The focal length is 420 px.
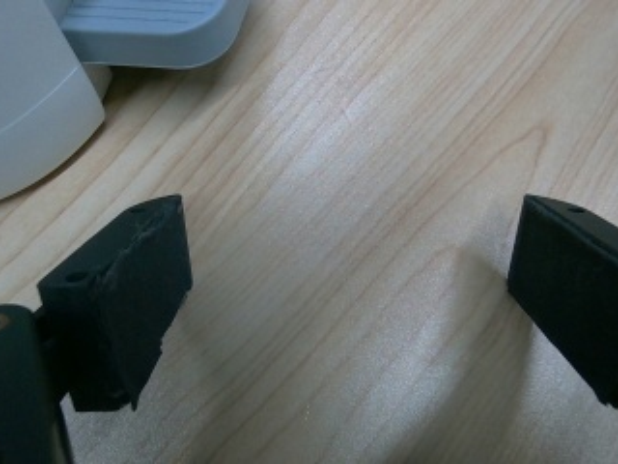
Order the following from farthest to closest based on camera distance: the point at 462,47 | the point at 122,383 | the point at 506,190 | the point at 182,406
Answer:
the point at 462,47
the point at 506,190
the point at 182,406
the point at 122,383

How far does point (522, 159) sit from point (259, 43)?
0.291 ft

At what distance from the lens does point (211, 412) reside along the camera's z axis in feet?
0.300

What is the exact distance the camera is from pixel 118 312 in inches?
2.63

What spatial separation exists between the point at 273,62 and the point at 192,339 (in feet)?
0.285

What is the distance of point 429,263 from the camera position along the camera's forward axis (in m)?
0.105

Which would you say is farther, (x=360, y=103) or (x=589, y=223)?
(x=360, y=103)

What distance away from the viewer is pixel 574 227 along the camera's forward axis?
0.074 meters

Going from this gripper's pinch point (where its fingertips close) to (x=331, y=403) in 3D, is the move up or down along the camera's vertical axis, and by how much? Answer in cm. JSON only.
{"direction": "down", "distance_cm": 3.6}

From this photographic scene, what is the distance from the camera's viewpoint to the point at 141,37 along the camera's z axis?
9.8 cm

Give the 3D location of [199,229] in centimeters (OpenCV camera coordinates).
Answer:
(-2.8, -0.1, 11.0)

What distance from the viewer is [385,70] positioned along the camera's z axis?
131mm

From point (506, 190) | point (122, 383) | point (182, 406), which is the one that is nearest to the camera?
point (122, 383)

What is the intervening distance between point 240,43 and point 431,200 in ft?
0.262

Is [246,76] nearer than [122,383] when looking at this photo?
No

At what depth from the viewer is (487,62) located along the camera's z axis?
5.18 inches

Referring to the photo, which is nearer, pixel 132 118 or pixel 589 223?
pixel 589 223

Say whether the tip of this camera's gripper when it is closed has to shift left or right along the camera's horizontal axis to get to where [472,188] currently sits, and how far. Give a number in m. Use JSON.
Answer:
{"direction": "right", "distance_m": 0.031}

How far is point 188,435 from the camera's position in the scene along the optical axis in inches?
3.53

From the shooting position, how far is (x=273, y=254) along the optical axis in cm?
10.7

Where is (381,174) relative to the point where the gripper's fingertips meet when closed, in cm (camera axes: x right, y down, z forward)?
(0.6, -1.8, 0.4)

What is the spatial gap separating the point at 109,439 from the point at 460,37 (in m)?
0.150

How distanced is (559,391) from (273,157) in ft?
0.299

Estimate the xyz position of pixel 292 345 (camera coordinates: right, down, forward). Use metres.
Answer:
(-0.004, 0.026, 0.097)

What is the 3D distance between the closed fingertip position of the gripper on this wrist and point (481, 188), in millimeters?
37

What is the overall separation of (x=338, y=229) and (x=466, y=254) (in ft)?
0.109

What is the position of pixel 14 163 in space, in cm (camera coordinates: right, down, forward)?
(-7.2, -1.7, 10.4)
